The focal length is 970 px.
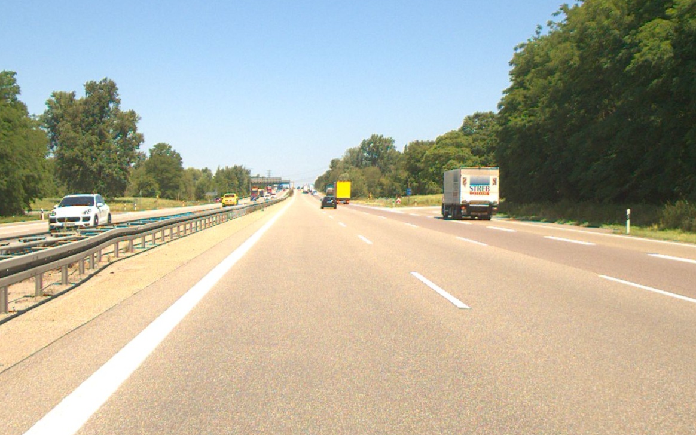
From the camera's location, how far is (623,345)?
1026 cm

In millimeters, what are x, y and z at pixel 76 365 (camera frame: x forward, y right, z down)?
(8548, -2408, 1255)

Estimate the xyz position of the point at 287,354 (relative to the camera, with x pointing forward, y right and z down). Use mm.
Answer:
(9387, -584, 1264)

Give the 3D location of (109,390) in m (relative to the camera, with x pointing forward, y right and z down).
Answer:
(7.58, -1.87, 1.29)

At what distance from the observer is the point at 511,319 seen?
1227cm

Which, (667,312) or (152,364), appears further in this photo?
(667,312)

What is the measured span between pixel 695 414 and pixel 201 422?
11.4ft

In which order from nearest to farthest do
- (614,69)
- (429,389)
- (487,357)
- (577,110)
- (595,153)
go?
(429,389)
(487,357)
(614,69)
(595,153)
(577,110)

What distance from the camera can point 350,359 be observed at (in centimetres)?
915

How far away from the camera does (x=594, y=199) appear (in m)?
64.3

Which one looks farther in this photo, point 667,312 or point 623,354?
point 667,312

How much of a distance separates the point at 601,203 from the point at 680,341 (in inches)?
2134

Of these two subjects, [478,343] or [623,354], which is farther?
[478,343]

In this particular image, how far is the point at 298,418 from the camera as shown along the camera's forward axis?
6.75m

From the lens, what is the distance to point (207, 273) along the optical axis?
18505mm

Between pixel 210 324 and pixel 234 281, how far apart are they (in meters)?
5.60

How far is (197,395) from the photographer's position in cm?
737

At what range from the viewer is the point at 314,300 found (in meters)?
14.1

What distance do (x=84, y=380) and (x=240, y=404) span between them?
160cm

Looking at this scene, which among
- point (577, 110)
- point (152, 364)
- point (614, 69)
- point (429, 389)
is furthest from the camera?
point (577, 110)

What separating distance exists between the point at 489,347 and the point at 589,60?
184 ft

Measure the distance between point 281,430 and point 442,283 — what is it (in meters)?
11.1

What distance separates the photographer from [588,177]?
63803 millimetres
